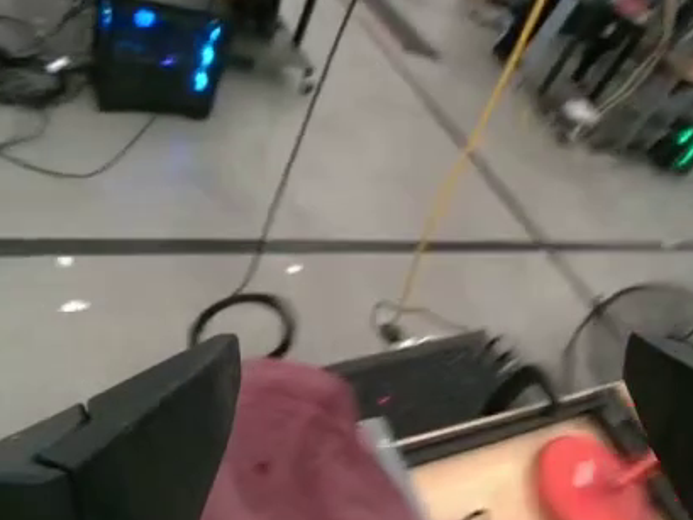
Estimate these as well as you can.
Depth comparison of point [34, 236] and point [166, 29]: the farther is point [166, 29].
The difference in camera distance, point [463, 305] minus point [487, 336], is 1.00 m.
The photo places point [105, 195] at a depth of 1.85 m.
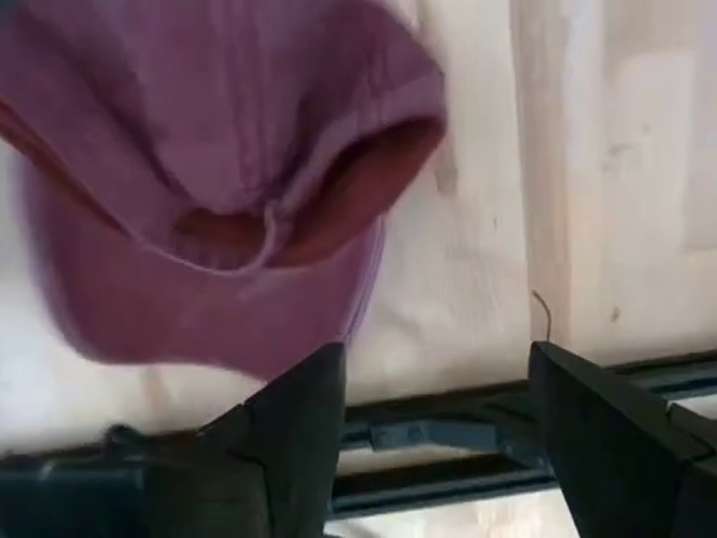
Depth comparison of point [147, 88] and point [295, 489]: the farther is point [147, 88].
The photo places point [705, 344] at a depth of 0.29 m.
